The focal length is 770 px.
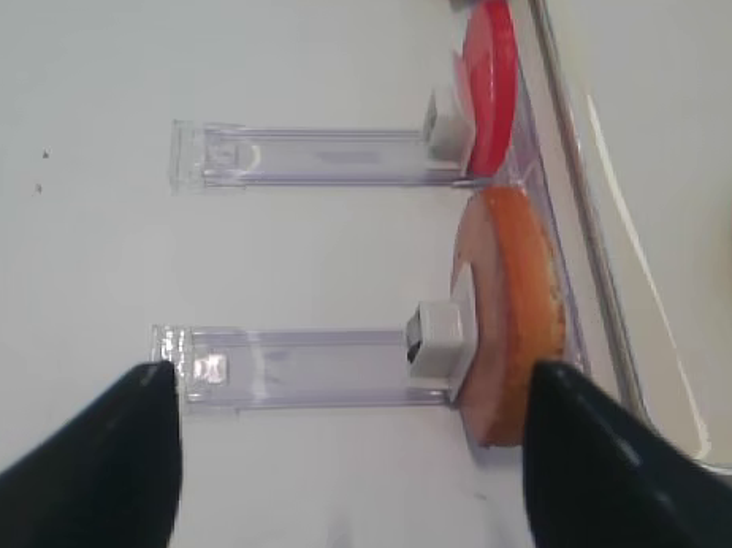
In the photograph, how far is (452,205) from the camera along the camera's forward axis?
0.384 metres

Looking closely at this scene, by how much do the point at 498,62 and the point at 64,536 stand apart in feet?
0.956

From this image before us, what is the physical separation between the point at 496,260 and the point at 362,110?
0.559ft

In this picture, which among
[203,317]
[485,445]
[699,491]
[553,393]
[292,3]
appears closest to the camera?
[699,491]

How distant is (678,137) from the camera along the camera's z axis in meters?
0.416

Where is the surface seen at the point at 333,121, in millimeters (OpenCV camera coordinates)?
(-17, -80, 403)

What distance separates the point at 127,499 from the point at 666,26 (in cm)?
45.0

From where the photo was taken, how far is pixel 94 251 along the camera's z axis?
35.5cm

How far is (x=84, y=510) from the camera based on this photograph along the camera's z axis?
3.27 inches

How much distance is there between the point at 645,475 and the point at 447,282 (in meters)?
0.278

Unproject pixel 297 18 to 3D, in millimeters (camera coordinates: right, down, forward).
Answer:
(-40, -148, 438)

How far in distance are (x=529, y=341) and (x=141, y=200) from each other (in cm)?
20.7

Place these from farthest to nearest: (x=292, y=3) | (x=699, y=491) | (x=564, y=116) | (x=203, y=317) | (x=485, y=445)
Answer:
(x=292, y=3) > (x=564, y=116) > (x=203, y=317) > (x=485, y=445) > (x=699, y=491)

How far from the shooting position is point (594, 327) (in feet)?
1.181

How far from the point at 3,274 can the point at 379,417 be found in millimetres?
177

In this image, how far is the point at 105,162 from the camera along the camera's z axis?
0.378m

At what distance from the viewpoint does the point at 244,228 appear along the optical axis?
1.205 ft

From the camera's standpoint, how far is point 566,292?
1.203ft

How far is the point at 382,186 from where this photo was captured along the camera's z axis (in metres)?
0.386

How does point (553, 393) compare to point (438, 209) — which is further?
point (438, 209)

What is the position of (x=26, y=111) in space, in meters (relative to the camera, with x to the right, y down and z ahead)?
(-0.173, -0.083, 0.389)

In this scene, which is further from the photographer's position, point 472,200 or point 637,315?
point 637,315

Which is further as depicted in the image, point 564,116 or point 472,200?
point 564,116
